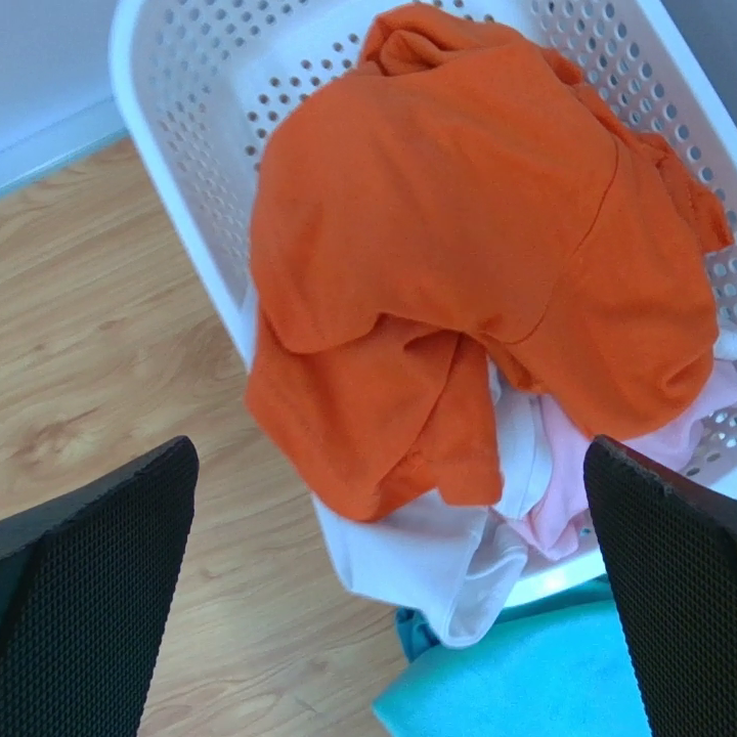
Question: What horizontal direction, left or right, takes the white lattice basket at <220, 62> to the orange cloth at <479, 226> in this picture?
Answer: Right

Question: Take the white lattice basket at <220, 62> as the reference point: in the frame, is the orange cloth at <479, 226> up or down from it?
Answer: Down

